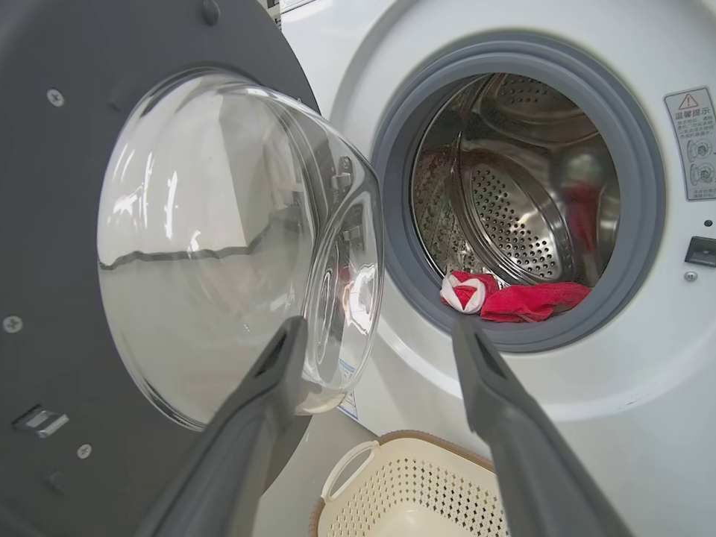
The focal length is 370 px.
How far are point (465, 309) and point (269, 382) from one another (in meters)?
0.445

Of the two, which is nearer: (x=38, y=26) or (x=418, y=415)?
(x=38, y=26)

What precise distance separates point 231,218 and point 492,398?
22.4cm

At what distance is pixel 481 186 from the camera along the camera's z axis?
0.813 m

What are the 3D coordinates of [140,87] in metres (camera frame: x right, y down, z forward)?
(-0.125, -0.104, 0.218)

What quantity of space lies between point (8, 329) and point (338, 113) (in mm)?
442

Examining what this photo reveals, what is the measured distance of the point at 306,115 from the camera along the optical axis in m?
0.313

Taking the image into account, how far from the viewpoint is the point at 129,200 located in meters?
0.207

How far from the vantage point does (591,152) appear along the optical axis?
0.627m

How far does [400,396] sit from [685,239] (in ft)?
1.437

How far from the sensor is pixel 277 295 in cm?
28.8

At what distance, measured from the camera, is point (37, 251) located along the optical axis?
166 mm

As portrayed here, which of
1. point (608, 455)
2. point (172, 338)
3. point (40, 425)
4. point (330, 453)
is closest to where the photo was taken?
point (40, 425)

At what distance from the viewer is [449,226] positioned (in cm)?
80.9

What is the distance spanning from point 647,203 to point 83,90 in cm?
39.5

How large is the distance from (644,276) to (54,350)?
0.427 m

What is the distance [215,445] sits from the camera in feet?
0.223

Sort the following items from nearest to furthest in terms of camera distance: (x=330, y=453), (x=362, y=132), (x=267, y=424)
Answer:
(x=267, y=424)
(x=362, y=132)
(x=330, y=453)

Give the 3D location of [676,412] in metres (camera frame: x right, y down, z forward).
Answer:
(0.289, 0.130, 0.305)

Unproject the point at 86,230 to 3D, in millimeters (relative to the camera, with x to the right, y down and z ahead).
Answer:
(-138, -19, 188)

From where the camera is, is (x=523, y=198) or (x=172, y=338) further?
(x=523, y=198)

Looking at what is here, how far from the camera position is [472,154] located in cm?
79.9

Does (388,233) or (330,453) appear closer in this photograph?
(388,233)
